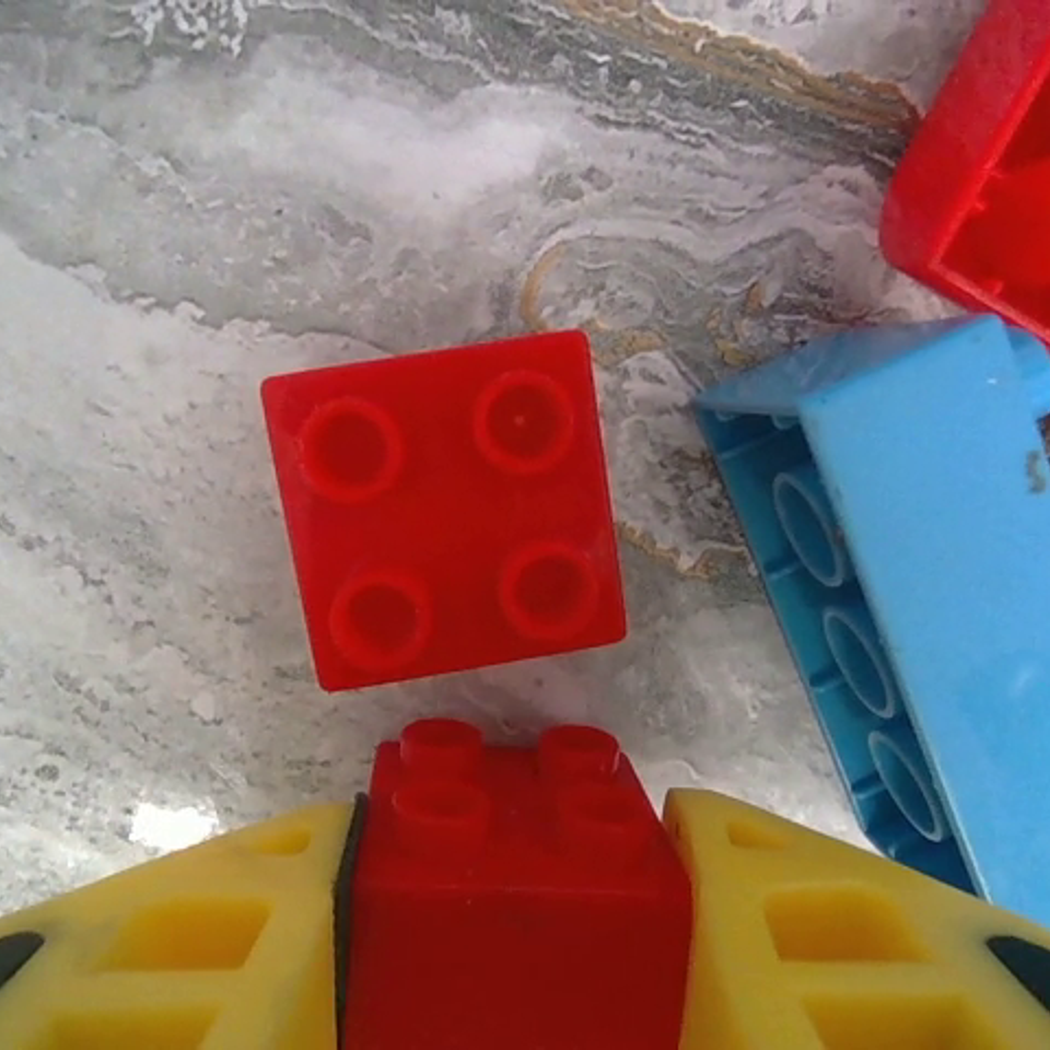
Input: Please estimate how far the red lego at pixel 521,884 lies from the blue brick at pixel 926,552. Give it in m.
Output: approximately 0.046 metres
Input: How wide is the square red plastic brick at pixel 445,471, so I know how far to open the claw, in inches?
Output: approximately 1.2 inches
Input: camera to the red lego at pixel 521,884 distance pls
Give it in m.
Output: approximately 0.074 metres
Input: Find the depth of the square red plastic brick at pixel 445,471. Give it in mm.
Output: approximately 82 millimetres
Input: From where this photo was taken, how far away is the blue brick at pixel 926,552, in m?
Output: approximately 0.075 metres
